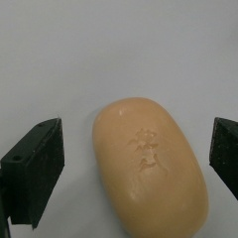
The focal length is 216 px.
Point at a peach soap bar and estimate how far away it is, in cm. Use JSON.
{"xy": [150, 165], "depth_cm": 12.1}
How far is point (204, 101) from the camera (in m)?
0.173
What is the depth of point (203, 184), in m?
0.126
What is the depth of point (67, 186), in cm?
13.7
